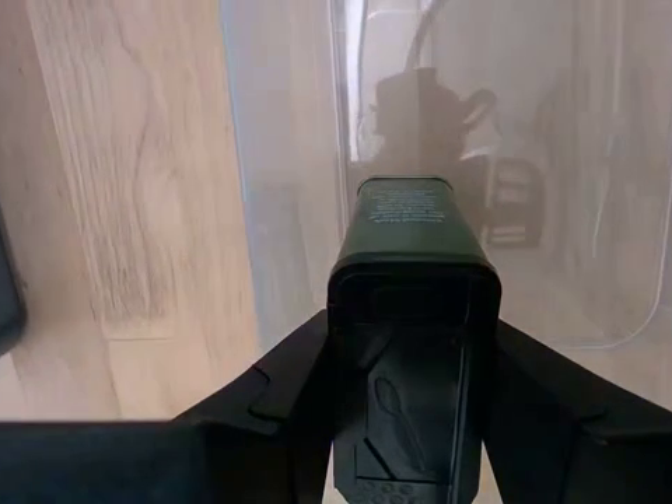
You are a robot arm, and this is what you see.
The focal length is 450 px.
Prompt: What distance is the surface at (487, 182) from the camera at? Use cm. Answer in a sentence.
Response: It's roughly 16.2 cm from the lens.

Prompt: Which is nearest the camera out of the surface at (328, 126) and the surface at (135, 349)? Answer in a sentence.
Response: The nearer one is the surface at (328, 126).

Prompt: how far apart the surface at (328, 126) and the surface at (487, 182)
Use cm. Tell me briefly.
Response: About 6.2 cm, straight-line.

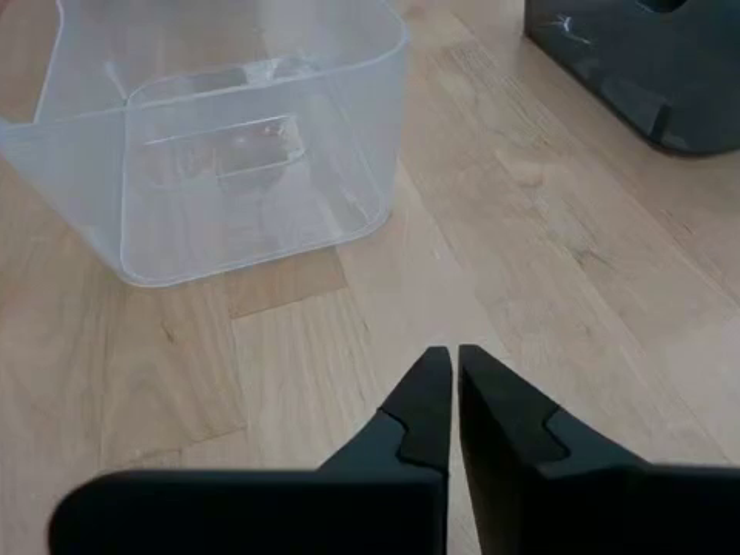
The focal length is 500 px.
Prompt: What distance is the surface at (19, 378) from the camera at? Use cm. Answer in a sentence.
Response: It's roughly 18.6 cm from the lens.

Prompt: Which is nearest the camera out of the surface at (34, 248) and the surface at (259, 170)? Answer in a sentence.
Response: The nearer one is the surface at (259, 170).

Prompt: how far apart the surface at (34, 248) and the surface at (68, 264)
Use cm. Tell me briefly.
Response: About 2.2 cm, straight-line.

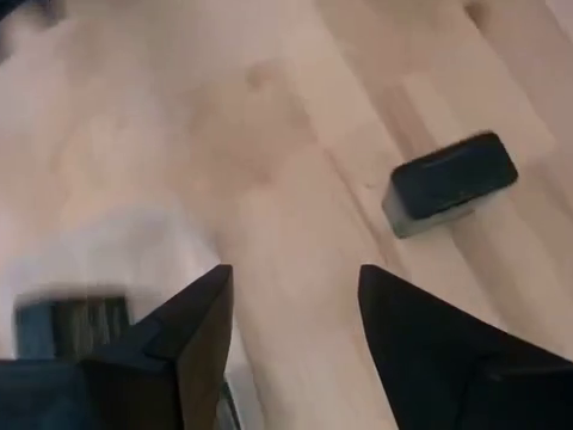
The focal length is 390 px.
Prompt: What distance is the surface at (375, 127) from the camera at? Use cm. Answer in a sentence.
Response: It's roughly 29.6 cm from the lens.

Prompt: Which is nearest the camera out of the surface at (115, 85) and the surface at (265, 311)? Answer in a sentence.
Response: The nearer one is the surface at (265, 311).

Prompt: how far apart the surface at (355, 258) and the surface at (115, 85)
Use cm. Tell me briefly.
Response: About 26.5 cm, straight-line.

